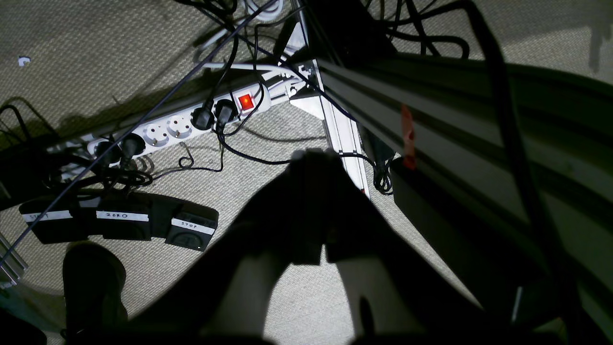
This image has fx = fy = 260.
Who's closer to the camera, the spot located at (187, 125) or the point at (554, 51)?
the spot located at (187, 125)
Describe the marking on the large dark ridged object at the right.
A reddish-orange streak
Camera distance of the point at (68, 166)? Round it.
0.48 meters
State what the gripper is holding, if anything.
The gripper doesn't appear to be holding anything.
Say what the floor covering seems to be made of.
It seems to be made of woven carpet-like fabric.
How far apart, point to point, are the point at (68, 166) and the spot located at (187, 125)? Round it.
0.23 meters
